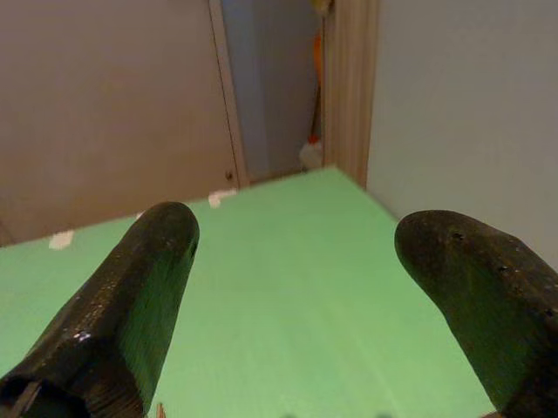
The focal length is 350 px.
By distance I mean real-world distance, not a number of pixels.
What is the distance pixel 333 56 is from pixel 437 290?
2.780 feet

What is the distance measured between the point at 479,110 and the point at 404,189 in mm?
153

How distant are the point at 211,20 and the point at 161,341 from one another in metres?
1.084

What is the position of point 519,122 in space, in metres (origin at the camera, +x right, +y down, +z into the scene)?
(0.193, -0.067, 0.284)

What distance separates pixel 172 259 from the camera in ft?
0.261

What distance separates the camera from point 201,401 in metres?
0.301

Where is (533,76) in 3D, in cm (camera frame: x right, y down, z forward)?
(19.0, -9.7, 26.4)

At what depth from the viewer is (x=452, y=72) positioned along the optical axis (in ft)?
1.121

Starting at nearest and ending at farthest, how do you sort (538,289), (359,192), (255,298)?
(538,289), (255,298), (359,192)

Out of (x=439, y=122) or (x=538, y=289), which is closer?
(x=538, y=289)

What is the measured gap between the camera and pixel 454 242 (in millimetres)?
79

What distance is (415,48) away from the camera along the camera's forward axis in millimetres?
387

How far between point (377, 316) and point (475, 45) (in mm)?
265

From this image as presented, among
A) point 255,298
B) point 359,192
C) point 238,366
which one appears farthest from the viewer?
point 359,192

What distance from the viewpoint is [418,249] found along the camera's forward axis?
0.093 meters

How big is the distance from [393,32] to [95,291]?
0.452m

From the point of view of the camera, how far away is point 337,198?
0.542 meters

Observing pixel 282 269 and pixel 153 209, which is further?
pixel 282 269

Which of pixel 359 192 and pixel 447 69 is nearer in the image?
pixel 447 69

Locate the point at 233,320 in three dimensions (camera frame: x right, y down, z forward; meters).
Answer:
(-0.048, 0.121, 0.370)

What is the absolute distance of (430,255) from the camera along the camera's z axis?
3.44 inches

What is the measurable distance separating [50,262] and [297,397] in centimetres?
40.6

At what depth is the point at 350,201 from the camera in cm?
52.9
